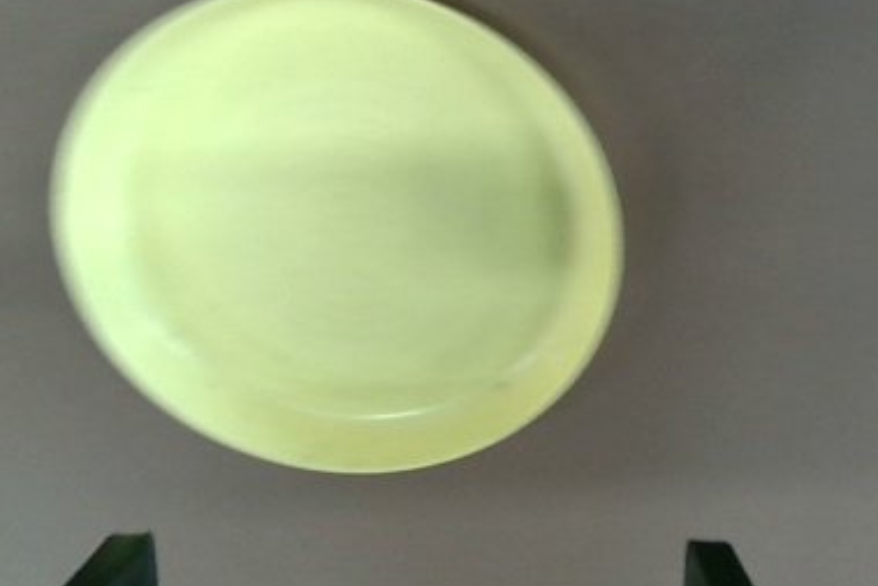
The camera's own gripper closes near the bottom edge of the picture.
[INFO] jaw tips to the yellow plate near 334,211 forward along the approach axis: 15.3 centimeters
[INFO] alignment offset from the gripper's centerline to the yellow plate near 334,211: left 4.1 centimeters; up 5.0 centimeters
